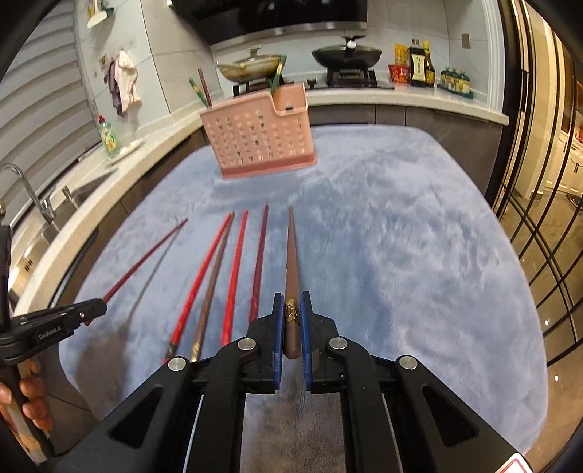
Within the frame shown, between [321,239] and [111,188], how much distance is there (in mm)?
505

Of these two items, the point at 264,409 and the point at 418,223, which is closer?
the point at 264,409

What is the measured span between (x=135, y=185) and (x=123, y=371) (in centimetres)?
50.0

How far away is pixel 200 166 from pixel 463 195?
553 mm

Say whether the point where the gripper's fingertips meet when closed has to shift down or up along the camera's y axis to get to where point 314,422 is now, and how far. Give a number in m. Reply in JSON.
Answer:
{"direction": "down", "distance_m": 0.095}

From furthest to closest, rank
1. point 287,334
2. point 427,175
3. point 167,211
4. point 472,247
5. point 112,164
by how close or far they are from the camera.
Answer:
point 112,164 > point 167,211 > point 427,175 > point 472,247 > point 287,334

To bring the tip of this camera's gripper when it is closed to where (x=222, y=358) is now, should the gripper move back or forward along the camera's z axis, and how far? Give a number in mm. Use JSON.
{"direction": "back", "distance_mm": 61}

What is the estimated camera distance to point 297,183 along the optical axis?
0.349 m

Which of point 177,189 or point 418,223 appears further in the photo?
point 177,189

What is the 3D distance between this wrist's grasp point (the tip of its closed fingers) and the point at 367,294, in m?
0.095

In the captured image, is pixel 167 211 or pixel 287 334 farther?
pixel 167 211

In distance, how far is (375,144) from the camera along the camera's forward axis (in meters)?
0.413

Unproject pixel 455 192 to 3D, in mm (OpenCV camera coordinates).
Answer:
(247, -80, 273)

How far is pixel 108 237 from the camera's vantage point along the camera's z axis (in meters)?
0.412

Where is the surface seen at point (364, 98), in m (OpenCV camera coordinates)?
(0.250, -0.510, 0.638)

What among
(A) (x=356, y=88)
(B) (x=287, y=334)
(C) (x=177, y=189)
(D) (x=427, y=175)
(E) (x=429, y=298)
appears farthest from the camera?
(A) (x=356, y=88)

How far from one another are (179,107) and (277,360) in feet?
3.597

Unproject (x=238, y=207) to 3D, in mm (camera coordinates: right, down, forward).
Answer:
(-82, -55, 332)

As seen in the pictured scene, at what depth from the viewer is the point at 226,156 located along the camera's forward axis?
380mm

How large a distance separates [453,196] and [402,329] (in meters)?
0.228

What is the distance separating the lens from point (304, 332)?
88mm

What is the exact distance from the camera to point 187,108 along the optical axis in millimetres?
829

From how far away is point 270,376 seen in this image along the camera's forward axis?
0.066 meters

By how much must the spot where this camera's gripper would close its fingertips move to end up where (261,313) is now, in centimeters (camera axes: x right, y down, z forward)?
(-3.1, 2.8, 7.4)

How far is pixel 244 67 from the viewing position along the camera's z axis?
0.713 meters

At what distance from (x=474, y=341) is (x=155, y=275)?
372 mm

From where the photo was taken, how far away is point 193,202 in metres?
0.379
